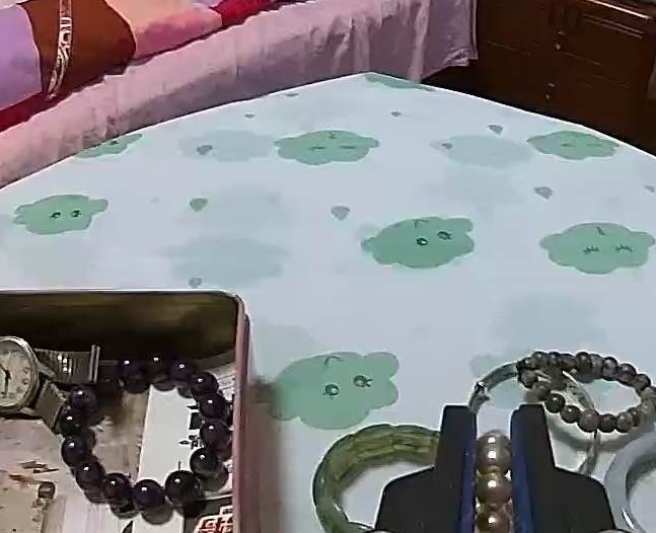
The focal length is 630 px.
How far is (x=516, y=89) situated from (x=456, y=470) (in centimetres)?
171.8

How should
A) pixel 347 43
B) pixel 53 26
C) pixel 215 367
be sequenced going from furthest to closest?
pixel 347 43
pixel 53 26
pixel 215 367

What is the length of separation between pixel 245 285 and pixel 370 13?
3.686ft

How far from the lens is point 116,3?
985mm

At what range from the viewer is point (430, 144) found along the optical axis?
441 millimetres

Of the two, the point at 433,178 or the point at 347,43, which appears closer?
the point at 433,178

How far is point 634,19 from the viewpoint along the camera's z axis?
1.33 metres

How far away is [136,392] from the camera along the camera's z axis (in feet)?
0.92

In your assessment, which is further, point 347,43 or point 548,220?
point 347,43

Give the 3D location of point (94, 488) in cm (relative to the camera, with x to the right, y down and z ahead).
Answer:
(-9.9, 8.7, 23.0)

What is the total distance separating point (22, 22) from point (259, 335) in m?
0.83

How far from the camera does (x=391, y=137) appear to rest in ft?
1.47

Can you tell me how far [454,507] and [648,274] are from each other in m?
0.29

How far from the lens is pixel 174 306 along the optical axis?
0.27m

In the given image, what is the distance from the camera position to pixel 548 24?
149.6 cm

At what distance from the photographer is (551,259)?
1.130 feet

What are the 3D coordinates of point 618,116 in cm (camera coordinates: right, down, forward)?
(75.2, -40.4, 148.3)
